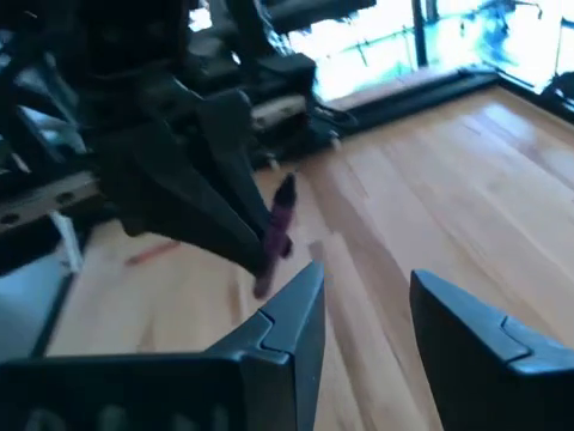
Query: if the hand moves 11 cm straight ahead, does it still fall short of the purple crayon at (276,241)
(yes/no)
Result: no
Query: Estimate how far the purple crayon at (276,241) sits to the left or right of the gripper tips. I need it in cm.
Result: 4 cm to the left
